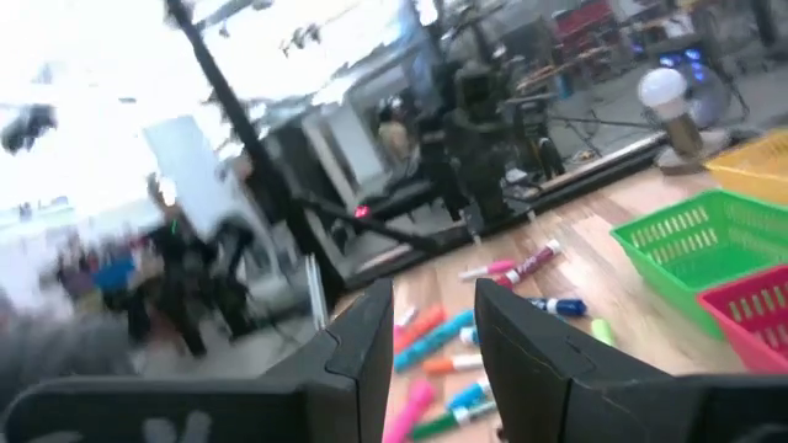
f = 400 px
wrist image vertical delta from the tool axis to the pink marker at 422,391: Down: 24.8 centimeters
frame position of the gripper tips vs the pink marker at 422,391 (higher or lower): Higher
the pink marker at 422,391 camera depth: 40.7 centimeters
